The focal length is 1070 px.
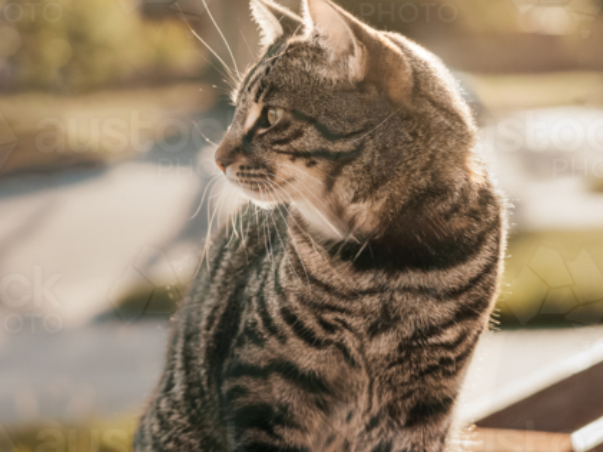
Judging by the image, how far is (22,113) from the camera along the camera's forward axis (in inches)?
755

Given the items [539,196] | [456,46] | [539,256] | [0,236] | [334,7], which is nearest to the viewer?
[334,7]

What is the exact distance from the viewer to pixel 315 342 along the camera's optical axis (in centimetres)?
187

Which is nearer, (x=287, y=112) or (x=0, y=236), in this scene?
(x=287, y=112)

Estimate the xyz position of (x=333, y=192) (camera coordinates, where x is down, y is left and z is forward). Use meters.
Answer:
(-0.06, -0.06, 1.98)

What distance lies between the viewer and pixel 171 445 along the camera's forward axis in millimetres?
2119

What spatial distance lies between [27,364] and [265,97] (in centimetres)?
555

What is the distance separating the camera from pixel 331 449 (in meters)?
1.95

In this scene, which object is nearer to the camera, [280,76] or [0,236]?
[280,76]

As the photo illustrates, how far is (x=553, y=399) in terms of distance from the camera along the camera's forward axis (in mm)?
2852

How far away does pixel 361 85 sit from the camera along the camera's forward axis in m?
1.98

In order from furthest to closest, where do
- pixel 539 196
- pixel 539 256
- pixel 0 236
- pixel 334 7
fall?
pixel 539 196, pixel 0 236, pixel 539 256, pixel 334 7

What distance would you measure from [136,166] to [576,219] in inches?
306

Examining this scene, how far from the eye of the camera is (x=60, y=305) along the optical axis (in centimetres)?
898

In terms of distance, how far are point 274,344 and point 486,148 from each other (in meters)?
0.65

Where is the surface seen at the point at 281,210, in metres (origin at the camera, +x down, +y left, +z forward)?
(-0.03, 0.04, 2.15)

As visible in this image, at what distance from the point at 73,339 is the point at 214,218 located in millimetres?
5877

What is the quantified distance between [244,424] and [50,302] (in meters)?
7.51

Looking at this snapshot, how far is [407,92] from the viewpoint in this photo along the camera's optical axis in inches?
77.8

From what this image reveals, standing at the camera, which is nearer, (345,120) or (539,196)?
(345,120)

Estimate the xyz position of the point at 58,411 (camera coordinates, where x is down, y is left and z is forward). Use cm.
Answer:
(107, 141, 616)

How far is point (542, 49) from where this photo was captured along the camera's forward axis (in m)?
25.5

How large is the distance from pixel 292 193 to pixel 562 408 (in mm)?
1255
